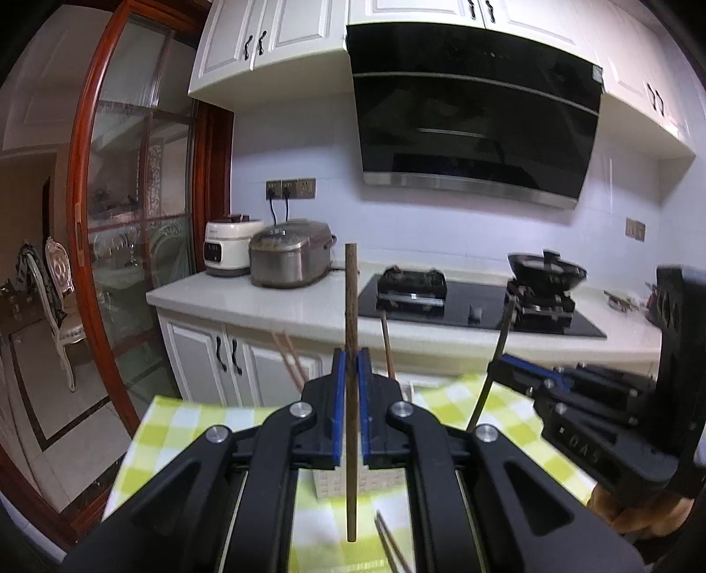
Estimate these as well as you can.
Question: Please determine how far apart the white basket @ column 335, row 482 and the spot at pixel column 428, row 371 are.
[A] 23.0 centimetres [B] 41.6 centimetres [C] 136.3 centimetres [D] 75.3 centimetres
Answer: [B]

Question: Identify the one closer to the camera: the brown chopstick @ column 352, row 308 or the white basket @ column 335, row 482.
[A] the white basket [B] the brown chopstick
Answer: [B]

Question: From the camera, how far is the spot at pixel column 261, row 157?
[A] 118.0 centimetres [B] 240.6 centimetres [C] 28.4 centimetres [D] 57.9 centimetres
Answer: [A]

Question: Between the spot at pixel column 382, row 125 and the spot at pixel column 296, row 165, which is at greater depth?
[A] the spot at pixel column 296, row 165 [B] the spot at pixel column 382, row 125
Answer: [A]

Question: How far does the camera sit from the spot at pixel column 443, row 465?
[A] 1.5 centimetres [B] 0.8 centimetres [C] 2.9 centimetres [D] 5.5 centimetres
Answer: [D]

